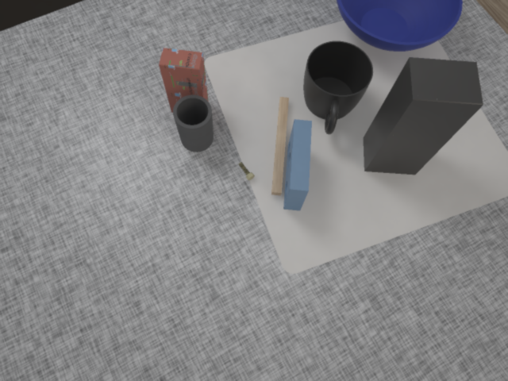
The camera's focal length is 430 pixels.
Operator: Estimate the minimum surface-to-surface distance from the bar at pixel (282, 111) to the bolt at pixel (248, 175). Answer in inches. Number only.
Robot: 0.9
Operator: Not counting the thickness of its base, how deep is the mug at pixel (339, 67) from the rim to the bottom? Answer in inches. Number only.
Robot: 2.6
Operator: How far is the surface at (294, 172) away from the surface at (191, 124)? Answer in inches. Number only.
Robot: 6.8
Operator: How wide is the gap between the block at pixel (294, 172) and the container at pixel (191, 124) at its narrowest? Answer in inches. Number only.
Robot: 3.9
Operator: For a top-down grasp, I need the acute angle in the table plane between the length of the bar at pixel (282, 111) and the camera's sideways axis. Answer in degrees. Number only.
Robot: 85
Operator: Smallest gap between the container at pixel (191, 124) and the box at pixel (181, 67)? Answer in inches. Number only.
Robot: 0.4
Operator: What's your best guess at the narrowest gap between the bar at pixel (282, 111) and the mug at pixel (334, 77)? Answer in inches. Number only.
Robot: 0.8
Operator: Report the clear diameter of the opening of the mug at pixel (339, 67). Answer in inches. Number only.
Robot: 3.2
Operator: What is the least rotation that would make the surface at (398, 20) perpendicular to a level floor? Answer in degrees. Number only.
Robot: 90
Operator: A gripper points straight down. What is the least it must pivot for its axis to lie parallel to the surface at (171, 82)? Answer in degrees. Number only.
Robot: 0
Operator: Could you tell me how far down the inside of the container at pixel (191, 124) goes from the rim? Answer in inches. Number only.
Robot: 2.5
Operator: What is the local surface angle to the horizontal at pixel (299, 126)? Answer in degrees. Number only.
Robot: 0
